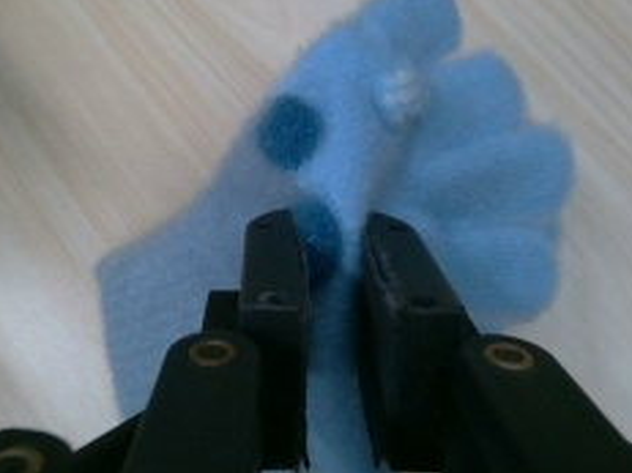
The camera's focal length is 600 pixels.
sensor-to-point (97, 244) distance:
0.183 meters.
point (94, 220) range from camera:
0.185 meters.
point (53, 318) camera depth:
0.179 meters.
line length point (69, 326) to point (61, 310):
0.006 meters.
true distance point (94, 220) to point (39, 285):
0.027 meters.
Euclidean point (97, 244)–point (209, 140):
0.049 meters.
